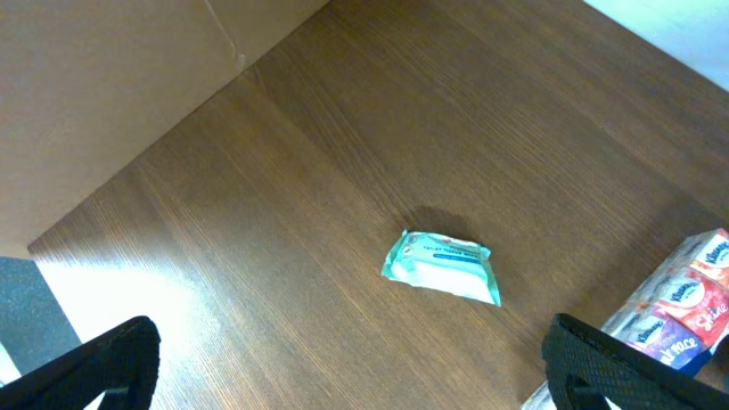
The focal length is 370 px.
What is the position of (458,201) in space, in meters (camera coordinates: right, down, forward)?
(0.114, -0.006, 0.456)

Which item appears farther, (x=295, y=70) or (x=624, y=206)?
(x=295, y=70)

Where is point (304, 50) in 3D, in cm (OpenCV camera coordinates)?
(-9.0, -22.9, 54.4)

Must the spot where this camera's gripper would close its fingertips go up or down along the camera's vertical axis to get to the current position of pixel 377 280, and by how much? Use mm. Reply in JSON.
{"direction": "down", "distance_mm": 55}

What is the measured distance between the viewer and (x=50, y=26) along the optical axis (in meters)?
0.339

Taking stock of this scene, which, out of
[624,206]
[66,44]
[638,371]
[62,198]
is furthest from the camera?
[62,198]

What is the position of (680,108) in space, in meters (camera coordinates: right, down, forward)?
(0.399, -0.123, 0.463)

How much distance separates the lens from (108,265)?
47.7 centimetres

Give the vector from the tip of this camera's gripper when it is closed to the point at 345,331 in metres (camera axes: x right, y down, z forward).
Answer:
(-0.022, 0.111, 0.329)

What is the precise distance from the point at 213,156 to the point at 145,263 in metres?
0.164

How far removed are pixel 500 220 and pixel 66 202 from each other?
565mm

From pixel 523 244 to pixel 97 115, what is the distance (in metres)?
0.525

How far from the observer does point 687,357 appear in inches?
12.85

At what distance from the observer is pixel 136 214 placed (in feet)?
1.622

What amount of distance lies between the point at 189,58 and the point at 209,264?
0.262 m

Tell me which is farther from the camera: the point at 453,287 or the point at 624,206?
the point at 624,206

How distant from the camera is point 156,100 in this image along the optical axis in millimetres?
476

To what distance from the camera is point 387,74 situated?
0.519m

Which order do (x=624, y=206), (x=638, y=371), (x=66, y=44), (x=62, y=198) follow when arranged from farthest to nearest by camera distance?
(x=62, y=198) > (x=624, y=206) > (x=66, y=44) > (x=638, y=371)

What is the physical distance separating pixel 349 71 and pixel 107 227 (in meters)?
0.393

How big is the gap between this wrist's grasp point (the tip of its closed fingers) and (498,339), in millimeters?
362

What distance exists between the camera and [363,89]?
0.516 metres

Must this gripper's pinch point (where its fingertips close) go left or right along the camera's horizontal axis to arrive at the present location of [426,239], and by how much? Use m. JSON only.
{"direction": "right", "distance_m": 0.068}

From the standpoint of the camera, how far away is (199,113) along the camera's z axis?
0.531 metres

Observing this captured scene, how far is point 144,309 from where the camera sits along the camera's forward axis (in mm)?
456

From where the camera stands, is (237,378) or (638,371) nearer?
(638,371)

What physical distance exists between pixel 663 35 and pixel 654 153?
0.527 ft
